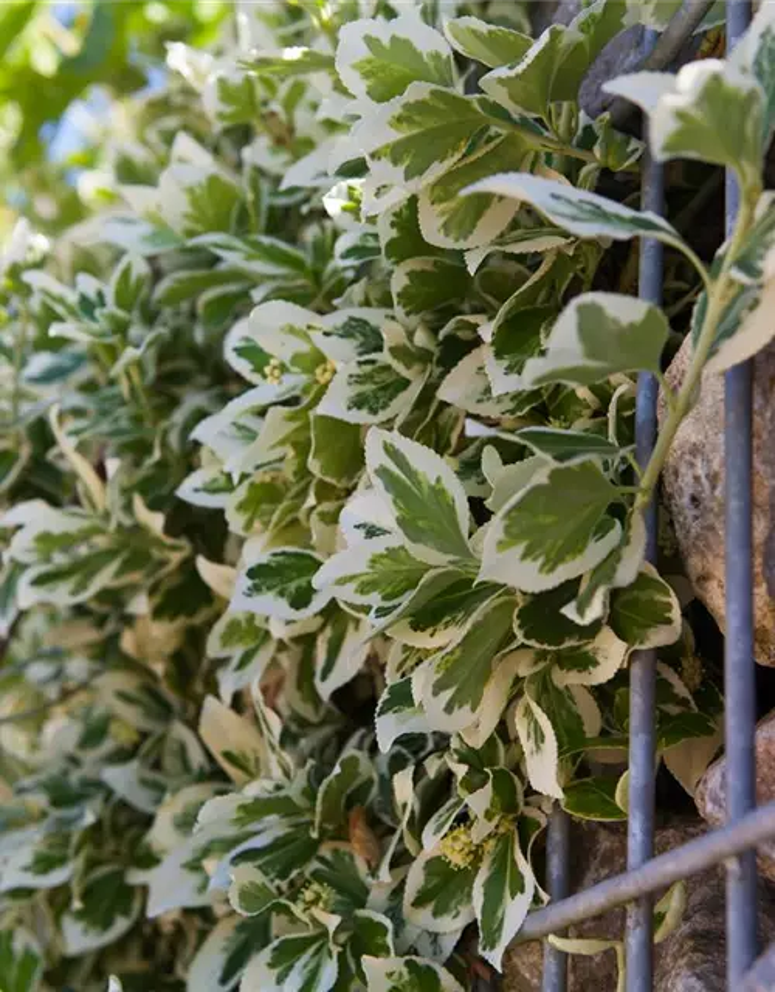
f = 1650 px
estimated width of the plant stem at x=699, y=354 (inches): 0.1
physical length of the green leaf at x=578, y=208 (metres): 0.039
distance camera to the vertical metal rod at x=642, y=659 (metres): 0.338
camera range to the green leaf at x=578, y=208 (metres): 0.303
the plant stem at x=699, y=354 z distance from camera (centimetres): 30.5
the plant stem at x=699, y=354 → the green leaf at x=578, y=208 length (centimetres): 3.5
